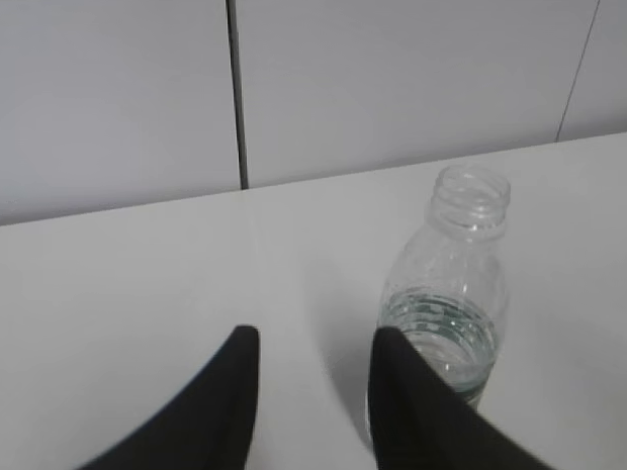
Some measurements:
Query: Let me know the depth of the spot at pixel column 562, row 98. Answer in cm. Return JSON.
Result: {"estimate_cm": 58.7}
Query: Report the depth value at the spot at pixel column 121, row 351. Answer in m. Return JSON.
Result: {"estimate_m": 0.346}
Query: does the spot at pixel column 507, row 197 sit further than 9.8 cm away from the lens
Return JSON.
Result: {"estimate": true}
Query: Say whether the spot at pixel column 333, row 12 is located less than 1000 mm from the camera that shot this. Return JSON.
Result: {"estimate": true}
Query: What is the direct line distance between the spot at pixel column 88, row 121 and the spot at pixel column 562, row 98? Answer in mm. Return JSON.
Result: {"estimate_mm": 518}
